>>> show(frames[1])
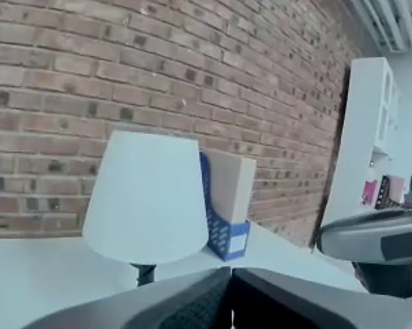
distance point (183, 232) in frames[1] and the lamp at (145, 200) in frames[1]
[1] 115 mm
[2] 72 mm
2
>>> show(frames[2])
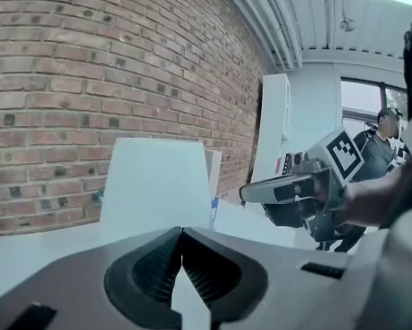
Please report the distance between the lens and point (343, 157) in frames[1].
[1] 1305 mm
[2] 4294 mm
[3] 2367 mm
1
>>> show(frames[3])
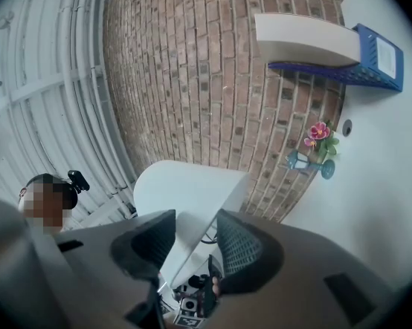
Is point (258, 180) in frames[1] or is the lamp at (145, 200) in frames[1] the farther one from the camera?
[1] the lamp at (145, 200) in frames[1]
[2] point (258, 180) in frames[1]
2
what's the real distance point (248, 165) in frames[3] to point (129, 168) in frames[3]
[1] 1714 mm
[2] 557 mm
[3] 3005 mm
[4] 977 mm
1
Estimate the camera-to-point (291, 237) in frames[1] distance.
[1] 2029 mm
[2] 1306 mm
2
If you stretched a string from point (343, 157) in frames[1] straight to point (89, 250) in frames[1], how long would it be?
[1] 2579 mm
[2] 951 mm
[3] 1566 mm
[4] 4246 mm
3
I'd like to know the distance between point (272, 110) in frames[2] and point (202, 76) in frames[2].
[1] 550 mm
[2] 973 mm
2
